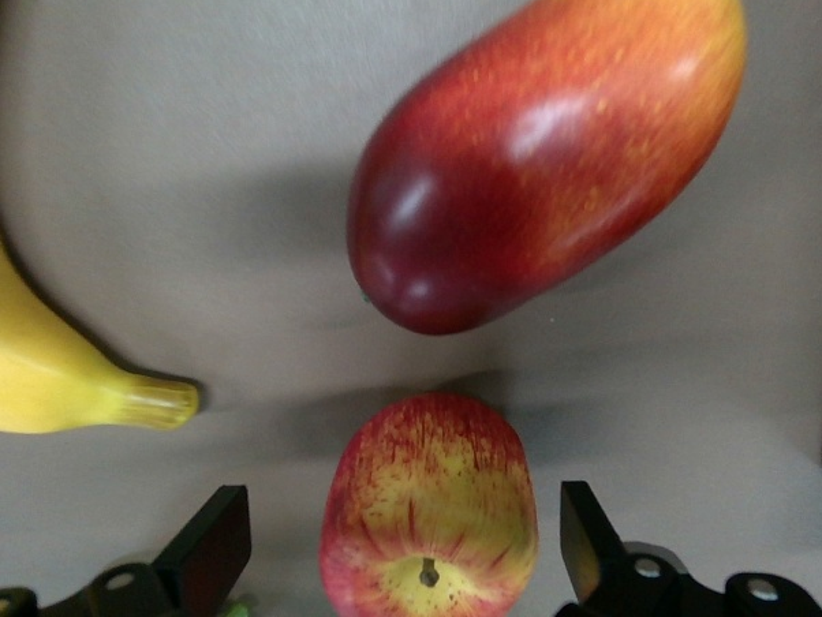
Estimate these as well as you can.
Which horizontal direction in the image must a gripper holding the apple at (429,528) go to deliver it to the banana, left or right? left
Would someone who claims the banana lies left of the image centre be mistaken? no
